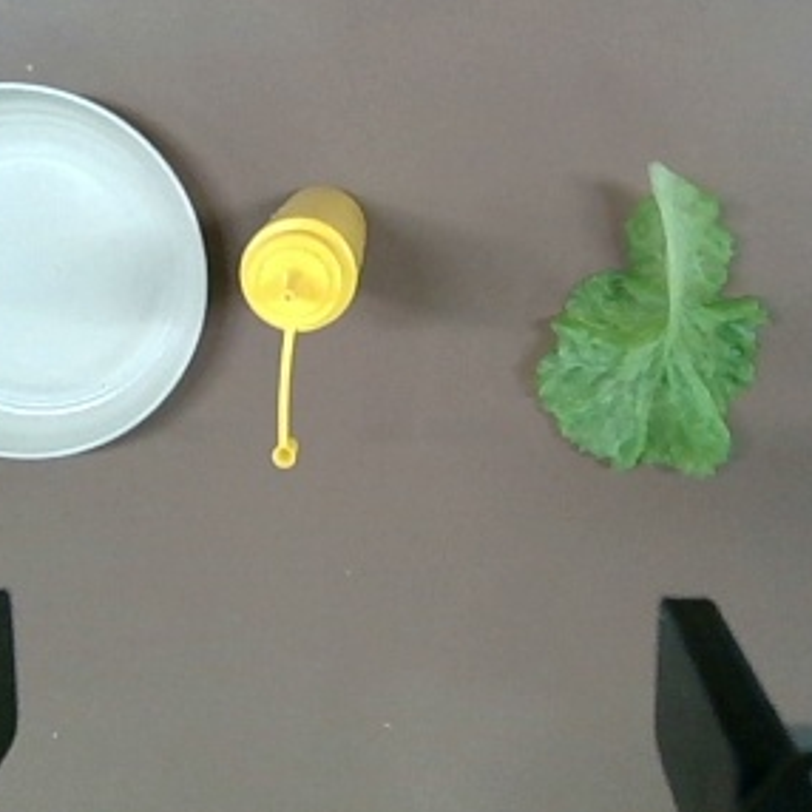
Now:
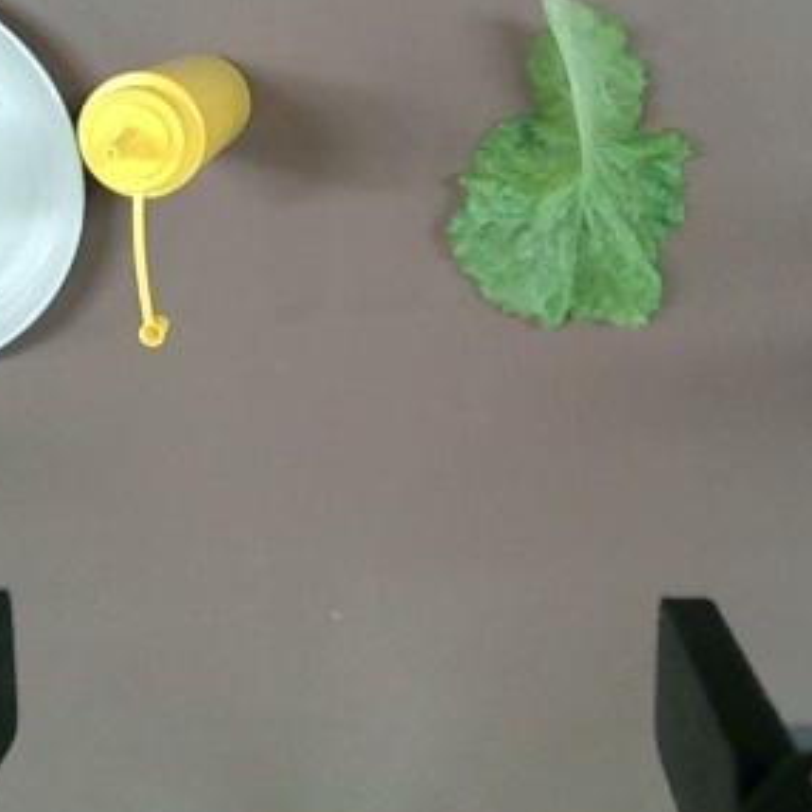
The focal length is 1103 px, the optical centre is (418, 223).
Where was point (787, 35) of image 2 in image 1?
out of view
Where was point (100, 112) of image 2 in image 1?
[270, 254]
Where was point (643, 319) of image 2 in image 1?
[709, 470]
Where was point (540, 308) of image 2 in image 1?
[614, 450]
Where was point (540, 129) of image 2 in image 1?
[630, 285]
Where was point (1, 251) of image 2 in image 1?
[115, 350]
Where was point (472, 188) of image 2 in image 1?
[564, 334]
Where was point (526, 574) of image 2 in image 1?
[573, 702]
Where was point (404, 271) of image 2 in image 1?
[489, 403]
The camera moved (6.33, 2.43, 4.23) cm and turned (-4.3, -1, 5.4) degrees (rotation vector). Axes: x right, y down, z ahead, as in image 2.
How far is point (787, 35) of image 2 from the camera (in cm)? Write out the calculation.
Same point in image 1: out of view, so can't triangulate
Estimated depth ≈ 53.7 cm
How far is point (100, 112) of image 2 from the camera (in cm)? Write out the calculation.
Same point in image 1: (270, 254)
Lens distortion: small
Without the rotation = (270, 254) rotated by (4.3, 1, -5.4) degrees = (289, 184)
Shift in x = 289 - 100 = 189 px
Pixels from centre = 289 - 418 = -129 px
Depth = (focal length × move right - pixels from centre × move ahead) / shift = (1103 × 6.33 - (-129) × 4.23) / 189 = (6981.99 - (-545.67)) / 189 = 7527.66 / 189 = 39.8 cm
